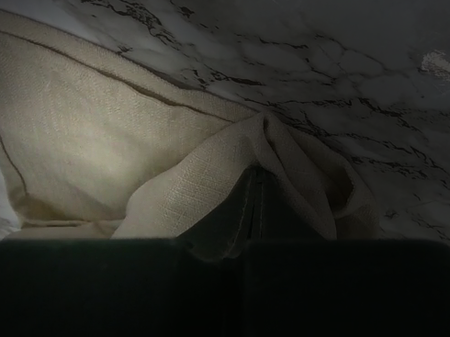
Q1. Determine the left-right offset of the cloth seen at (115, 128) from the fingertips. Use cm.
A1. left by 6.9

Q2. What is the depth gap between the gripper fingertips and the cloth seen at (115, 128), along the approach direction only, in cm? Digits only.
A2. 3.0

